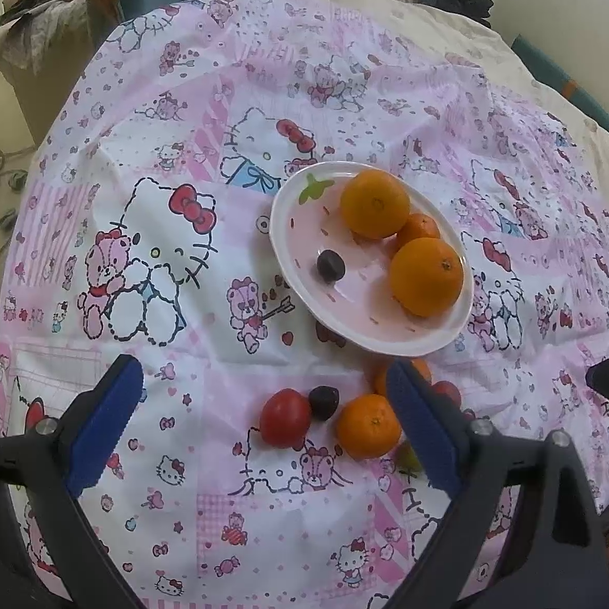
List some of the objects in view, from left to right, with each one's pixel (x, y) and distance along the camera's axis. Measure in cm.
1. red fruit: [285, 420], 17.9 cm
2. pink plate: [306, 221], 27.7 cm
3. green fruit: [323, 400], 19.6 cm
4. orange fruit: [367, 426], 17.7 cm
5. orange fruit: [374, 204], 25.6 cm
6. orange fruit: [380, 380], 21.0 cm
7. green fruit: [406, 458], 18.4 cm
8. orange fruit: [418, 225], 26.4 cm
9. orange fruit: [426, 275], 22.1 cm
10. red fruit: [447, 388], 20.3 cm

